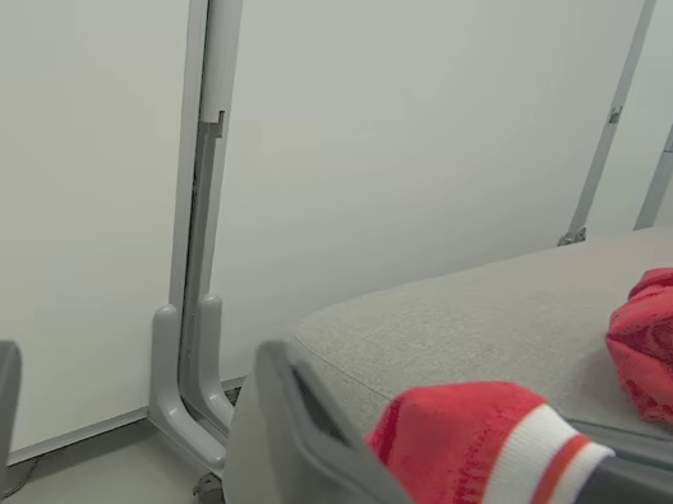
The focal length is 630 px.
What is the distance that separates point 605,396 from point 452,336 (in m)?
0.13

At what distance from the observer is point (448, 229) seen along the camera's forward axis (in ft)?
4.27

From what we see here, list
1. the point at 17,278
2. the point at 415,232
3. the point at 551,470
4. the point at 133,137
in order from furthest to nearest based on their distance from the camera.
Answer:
the point at 415,232 → the point at 133,137 → the point at 17,278 → the point at 551,470

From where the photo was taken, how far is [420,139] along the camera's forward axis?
3.726ft

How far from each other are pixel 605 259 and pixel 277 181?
42.5cm

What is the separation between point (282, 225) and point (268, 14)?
29.6cm

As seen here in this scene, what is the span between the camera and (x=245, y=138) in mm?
851

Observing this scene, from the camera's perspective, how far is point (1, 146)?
59.9cm

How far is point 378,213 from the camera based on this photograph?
1.13 m

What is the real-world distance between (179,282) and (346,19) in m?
0.42

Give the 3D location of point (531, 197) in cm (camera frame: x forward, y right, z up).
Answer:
(149.2, 39.8, 11.0)

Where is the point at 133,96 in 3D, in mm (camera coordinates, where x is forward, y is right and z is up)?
(704, -228, 182)

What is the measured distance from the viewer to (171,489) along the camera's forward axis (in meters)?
0.83

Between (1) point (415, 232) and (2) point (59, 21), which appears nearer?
(2) point (59, 21)

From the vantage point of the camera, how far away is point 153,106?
73.0 cm

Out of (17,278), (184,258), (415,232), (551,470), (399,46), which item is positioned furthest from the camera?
(415,232)

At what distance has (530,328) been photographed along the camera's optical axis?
2.083 feet

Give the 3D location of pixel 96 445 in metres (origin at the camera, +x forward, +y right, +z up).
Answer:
(0.877, -0.355, -0.296)

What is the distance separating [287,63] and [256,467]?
52.8 cm

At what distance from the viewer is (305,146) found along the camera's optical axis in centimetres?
94.0

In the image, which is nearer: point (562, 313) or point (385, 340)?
point (385, 340)

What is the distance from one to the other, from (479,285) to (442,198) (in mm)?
515

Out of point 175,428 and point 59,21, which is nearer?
point 59,21
